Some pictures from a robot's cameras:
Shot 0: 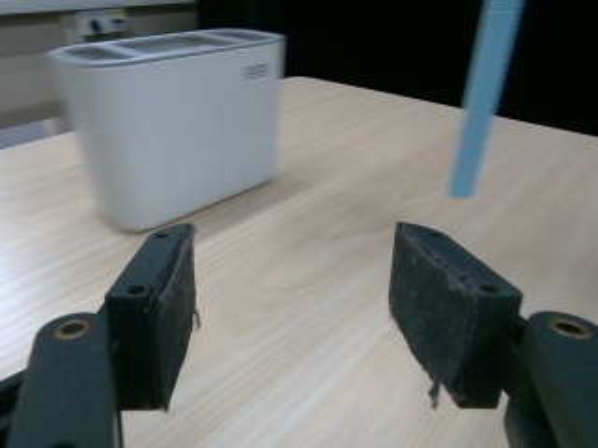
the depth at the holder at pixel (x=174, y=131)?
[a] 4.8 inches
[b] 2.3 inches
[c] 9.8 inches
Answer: [c]
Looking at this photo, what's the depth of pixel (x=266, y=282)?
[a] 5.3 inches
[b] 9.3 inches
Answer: [b]
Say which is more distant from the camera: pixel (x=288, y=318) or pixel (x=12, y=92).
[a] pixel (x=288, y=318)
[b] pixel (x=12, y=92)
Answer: [b]
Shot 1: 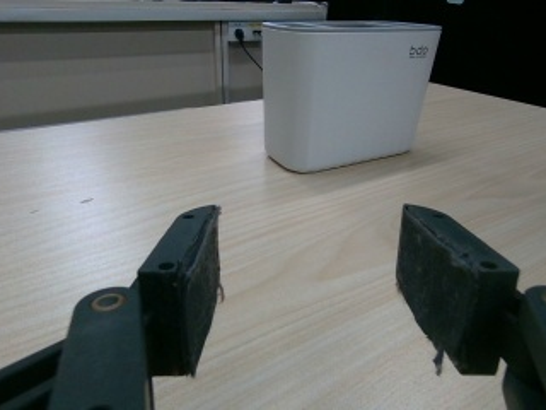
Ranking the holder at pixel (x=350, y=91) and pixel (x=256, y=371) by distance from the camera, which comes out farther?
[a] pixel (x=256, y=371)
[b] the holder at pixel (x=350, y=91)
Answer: [b]
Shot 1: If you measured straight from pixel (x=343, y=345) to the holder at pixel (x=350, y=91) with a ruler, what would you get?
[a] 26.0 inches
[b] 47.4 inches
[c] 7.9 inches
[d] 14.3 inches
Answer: [c]
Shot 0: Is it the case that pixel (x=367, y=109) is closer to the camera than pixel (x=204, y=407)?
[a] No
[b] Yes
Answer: [a]
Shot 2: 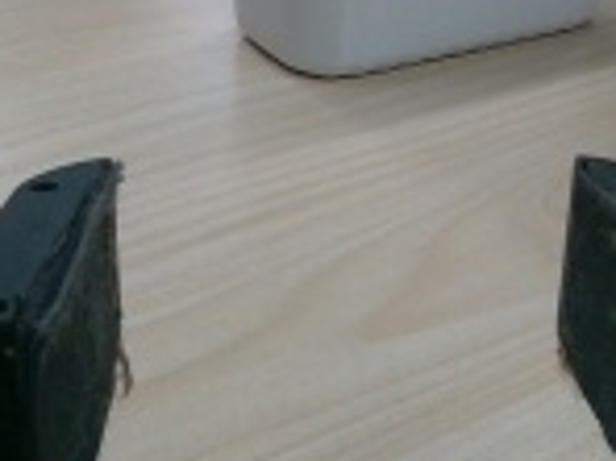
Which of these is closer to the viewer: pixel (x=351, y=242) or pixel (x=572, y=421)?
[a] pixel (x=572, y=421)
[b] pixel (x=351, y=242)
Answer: [a]
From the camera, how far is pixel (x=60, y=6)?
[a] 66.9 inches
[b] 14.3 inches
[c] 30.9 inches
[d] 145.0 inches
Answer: [b]
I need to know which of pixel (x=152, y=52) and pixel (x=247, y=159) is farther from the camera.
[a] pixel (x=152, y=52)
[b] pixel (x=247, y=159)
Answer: [a]
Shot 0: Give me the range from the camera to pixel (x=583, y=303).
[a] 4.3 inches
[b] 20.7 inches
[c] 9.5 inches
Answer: [c]
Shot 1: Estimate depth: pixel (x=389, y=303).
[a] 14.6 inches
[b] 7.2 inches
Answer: [b]
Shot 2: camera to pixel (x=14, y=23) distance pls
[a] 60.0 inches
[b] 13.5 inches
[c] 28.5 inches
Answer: [b]
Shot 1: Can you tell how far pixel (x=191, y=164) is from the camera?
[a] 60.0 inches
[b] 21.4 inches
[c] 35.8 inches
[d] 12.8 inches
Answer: [d]
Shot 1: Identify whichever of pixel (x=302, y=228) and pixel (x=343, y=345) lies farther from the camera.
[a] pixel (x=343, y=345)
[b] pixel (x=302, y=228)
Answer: [b]
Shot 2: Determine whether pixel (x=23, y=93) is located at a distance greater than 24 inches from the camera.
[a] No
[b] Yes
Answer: [a]
